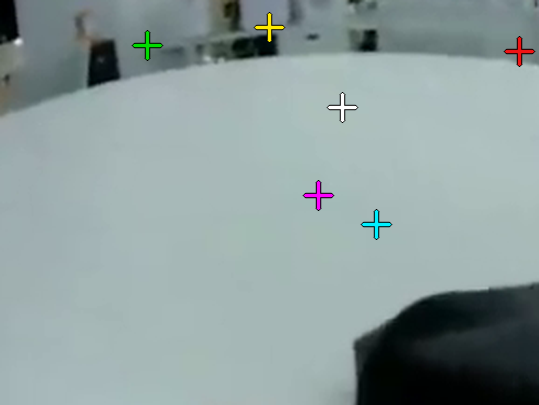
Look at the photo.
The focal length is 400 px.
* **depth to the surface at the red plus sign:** 83.6 cm.
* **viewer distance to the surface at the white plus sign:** 48.8 cm.
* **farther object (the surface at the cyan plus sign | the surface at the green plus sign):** The surface at the green plus sign.
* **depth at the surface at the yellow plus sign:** 220.7 cm.
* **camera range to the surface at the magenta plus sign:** 28.6 cm.
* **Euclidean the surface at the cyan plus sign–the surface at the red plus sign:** 92.2 cm.
